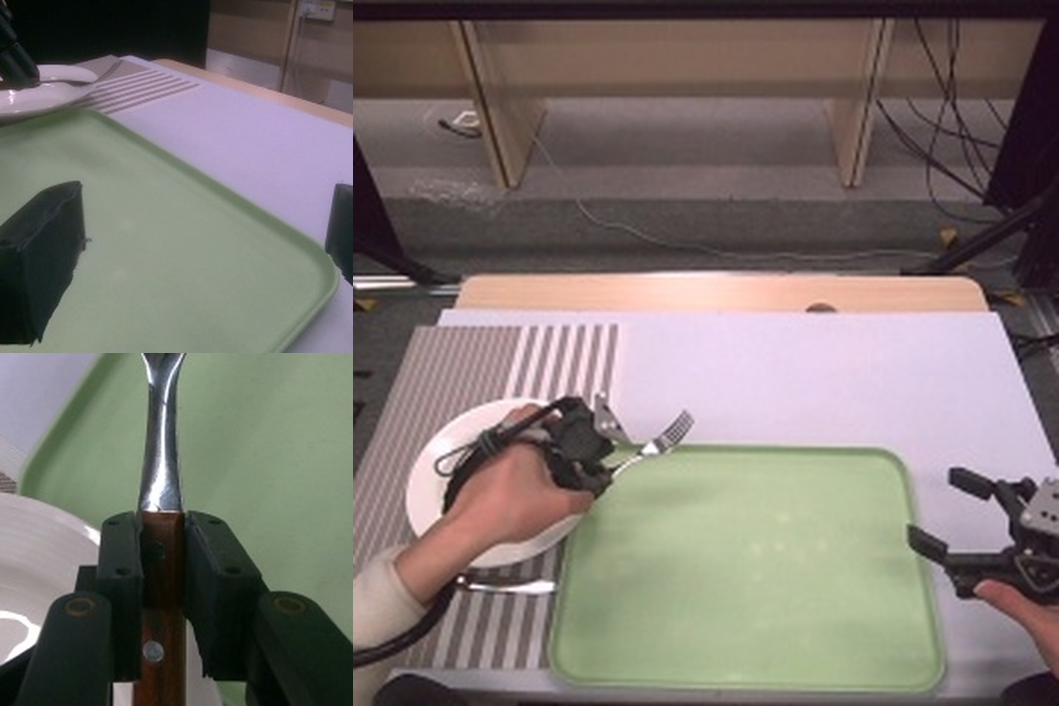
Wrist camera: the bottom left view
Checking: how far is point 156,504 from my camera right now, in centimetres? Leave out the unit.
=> 9.8
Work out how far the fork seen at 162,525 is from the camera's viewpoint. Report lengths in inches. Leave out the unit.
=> 3.8
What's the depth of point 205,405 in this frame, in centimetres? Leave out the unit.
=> 18.7
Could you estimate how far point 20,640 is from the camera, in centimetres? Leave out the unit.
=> 17.7
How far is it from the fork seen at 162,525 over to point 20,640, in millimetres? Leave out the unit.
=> 119
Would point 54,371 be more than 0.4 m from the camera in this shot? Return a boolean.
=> false
